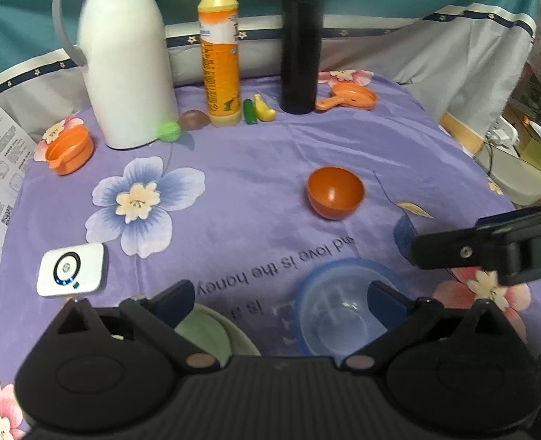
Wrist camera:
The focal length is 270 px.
How far does the camera sit from the black flask? (in centimeters) Format: JSON
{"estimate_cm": 35.9}
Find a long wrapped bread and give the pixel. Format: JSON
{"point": null}
At which pixel can you see an orange bottle, and how far away, in centimeters? Format: JSON
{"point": [220, 55], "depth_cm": 32.2}
Point to a small orange bowl. Format: JSON
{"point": [334, 192]}
Which is further into the scene, the point at <191, 140> or the point at <260, 413>? Format: JSON
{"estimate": "point at <191, 140>"}
Locate a blue bowl with one point. Format: JSON
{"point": [335, 311]}
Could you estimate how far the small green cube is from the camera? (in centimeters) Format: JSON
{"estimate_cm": null}
